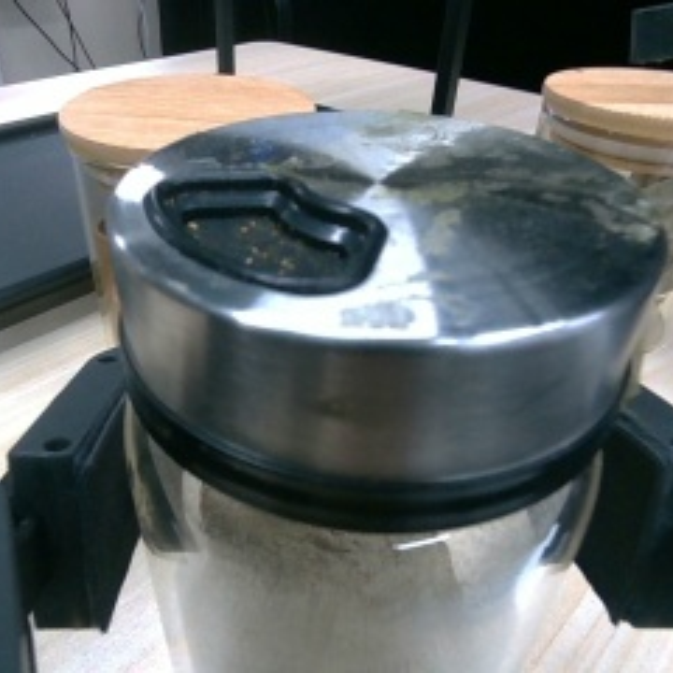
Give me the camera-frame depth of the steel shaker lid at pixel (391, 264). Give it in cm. 6.4 cm
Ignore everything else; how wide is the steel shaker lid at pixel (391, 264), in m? 0.054 m
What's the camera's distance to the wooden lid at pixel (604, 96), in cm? 23.3 cm
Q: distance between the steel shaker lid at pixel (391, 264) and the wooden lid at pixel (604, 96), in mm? 219 mm
